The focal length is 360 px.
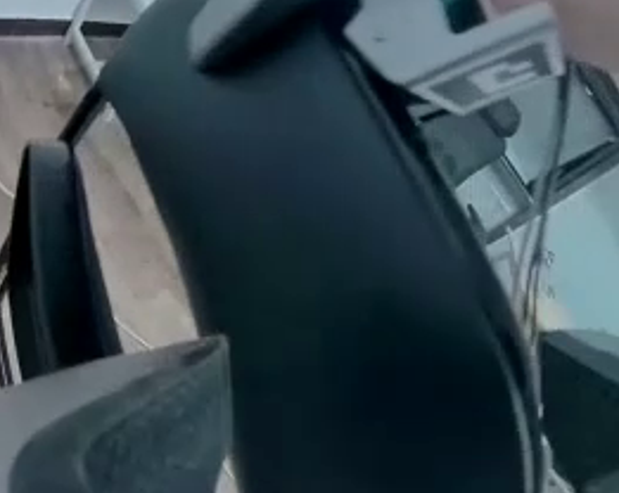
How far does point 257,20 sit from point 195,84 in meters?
0.062

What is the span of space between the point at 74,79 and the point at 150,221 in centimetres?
60.9

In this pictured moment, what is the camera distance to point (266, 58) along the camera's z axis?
161 mm

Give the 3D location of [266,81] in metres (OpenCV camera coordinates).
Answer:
(-0.023, -0.079, 0.164)

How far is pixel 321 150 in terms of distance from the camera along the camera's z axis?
15.5 centimetres

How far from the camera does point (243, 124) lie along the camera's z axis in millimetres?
177

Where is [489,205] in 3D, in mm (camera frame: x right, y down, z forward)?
(1220, -255, 2216)

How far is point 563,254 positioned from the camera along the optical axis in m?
2.144

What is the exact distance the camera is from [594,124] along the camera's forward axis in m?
1.745

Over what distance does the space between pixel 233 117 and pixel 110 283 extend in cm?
100.0

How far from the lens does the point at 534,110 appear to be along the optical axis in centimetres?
187.2

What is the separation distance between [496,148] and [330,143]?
185.5cm

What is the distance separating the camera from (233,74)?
17.5 centimetres

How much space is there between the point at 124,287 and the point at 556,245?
249.4 centimetres

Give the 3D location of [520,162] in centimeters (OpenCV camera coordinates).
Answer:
(139.7, -53.0, 205.1)

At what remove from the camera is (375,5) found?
0.366 feet

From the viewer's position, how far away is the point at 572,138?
1.844 meters
